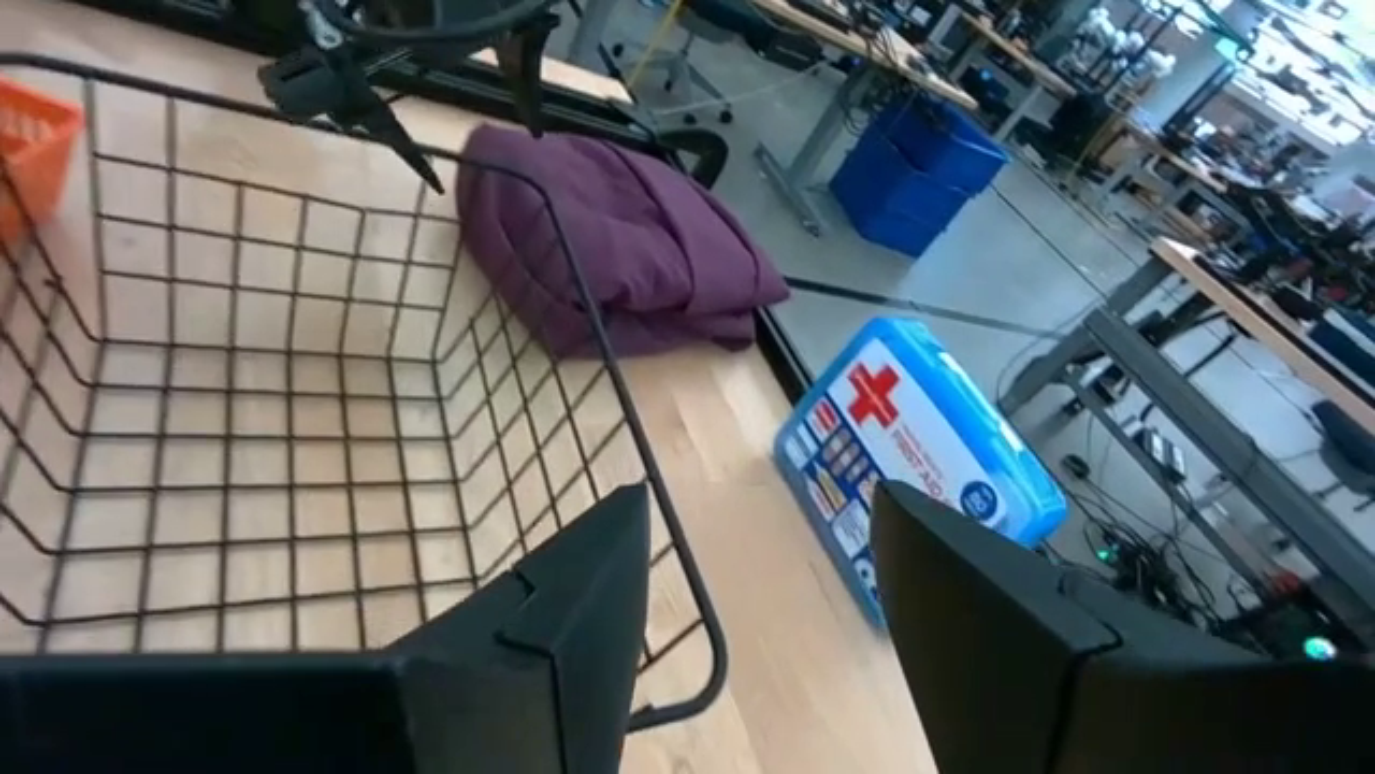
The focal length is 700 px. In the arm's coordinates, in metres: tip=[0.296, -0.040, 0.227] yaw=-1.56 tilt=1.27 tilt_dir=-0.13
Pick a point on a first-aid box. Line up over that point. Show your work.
First-aid box: pixel (894, 420)
Spot straight below the gripper: below the picture
Gap right in the picture ≈ 0.180 m
Gap up in the picture ≈ 0.236 m
Picture right, in the arm's axes = (cos(yaw), sin(yaw)) = (cos(-1.56), sin(-1.56)) = (0.011, -1.000)
Picture up, in the arm's axes = (-sin(yaw), cos(yaw)) = (1.000, 0.011)
Move = gap right × picture right + gap up × picture up = 0.180 × (0.011, -1.000) + 0.236 × (1.000, 0.011) = (0.238, -0.177) m
Target = tip + move = (0.296, -0.040) + (0.238, -0.177) = (0.534, -0.217) m
Length of the move = √(0.238² + (-0.177)²) = 0.297 m
Lined up before the move (within 0.02 m)? 0.297 ≥ 0.02, so no
